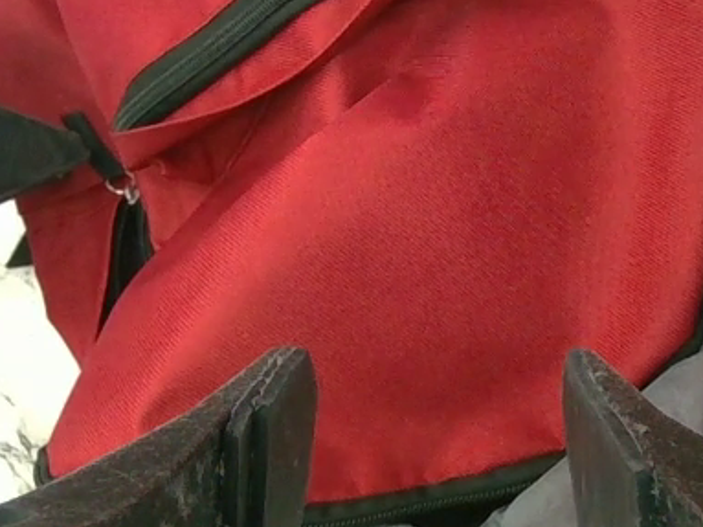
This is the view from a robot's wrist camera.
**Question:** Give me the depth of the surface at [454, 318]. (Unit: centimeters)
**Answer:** 24.1 centimeters

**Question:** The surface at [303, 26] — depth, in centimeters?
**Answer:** 26.5 centimeters

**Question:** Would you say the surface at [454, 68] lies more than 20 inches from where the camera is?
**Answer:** no

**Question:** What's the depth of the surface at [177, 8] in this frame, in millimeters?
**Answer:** 296 millimeters

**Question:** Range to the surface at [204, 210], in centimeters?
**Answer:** 29.2 centimeters

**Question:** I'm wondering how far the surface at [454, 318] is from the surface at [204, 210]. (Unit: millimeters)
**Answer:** 103 millimeters

